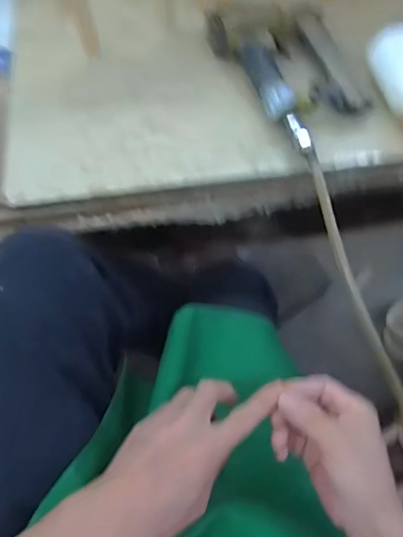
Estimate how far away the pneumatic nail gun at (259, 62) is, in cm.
54.7
